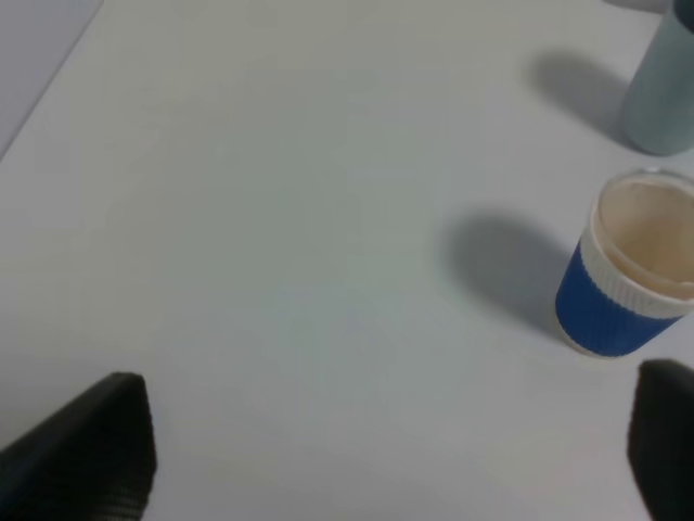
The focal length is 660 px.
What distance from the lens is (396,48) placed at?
616mm

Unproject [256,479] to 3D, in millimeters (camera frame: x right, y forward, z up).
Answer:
(-52, 387, -130)

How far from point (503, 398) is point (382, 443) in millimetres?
83

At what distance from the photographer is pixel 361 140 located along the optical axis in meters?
0.547

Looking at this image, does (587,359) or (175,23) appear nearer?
(587,359)

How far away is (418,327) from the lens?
446 millimetres

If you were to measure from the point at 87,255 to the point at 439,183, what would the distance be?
269 millimetres

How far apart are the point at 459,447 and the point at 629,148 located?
300 millimetres

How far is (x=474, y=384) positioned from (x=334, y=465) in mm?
103

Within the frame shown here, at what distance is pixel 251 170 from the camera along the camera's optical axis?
526 millimetres

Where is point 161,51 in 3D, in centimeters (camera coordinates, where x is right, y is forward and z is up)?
(-17.0, 61.1, 18.8)

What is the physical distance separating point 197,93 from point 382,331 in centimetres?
28.0

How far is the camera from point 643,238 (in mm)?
373

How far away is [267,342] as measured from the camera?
17.27 inches

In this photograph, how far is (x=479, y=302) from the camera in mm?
458

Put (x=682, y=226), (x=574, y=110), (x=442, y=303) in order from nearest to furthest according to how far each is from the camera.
1. (x=682, y=226)
2. (x=442, y=303)
3. (x=574, y=110)

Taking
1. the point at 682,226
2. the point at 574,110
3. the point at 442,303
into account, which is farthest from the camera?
the point at 574,110

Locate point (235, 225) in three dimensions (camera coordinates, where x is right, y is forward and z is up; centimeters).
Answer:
(-8.3, 49.5, 2.4)

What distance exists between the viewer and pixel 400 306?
45.5 cm

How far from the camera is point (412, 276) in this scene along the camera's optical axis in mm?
470

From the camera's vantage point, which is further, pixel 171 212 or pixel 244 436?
pixel 171 212

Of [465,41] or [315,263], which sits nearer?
[315,263]

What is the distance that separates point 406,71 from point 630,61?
206 millimetres
